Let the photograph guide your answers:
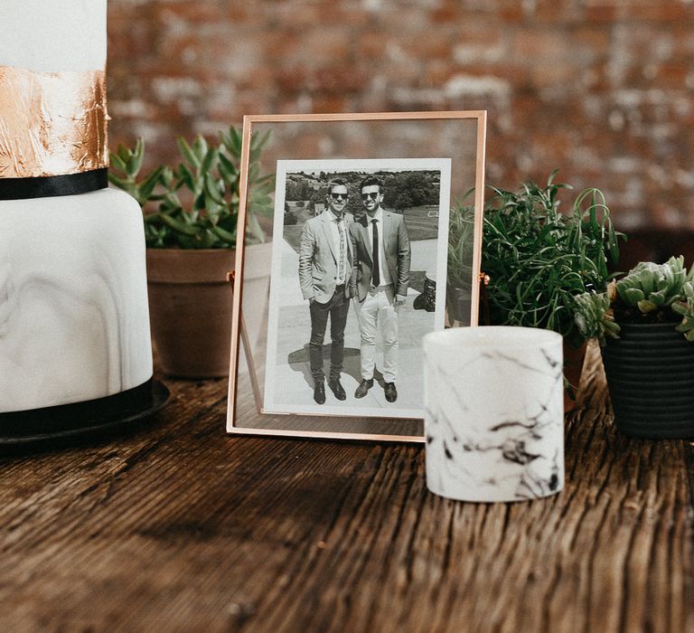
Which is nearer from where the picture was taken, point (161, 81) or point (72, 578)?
point (72, 578)

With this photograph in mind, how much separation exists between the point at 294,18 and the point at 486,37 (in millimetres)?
319

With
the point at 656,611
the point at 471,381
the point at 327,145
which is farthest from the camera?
the point at 327,145

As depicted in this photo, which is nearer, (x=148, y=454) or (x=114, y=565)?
(x=114, y=565)

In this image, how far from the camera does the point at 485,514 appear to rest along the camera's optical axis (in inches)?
21.0

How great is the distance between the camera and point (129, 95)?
1.47 meters

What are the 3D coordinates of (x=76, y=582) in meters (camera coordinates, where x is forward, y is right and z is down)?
(0.46, -0.15, 0.15)

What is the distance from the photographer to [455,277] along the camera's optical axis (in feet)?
2.22

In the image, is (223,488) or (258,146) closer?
(223,488)

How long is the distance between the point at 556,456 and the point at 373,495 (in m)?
0.12

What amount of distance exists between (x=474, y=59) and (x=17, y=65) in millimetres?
880

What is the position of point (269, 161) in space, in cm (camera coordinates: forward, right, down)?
(72, -7, -13)

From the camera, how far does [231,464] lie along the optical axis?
25.4 inches

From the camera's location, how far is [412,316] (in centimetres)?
67

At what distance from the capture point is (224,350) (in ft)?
2.99

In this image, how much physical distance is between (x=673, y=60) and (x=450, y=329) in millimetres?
930

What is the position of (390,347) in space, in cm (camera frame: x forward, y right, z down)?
(68, 4, 2)

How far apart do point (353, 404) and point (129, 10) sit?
104 centimetres

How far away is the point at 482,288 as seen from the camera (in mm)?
687

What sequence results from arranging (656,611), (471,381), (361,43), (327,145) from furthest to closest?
(361,43)
(327,145)
(471,381)
(656,611)

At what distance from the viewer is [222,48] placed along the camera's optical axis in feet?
4.71

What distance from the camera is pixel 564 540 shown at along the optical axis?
0.50 metres

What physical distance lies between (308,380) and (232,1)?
95cm
